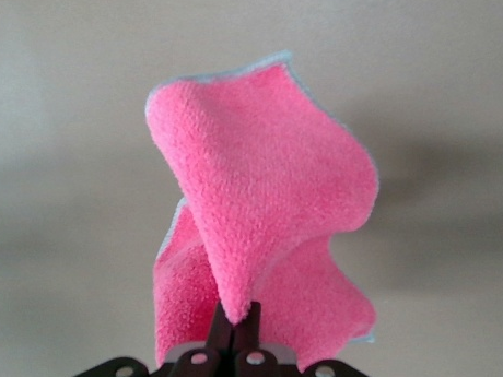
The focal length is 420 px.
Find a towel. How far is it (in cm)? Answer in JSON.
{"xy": [273, 176], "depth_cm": 16.5}
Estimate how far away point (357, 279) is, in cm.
45.0
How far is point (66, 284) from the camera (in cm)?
57.2
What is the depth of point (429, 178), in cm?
40.0
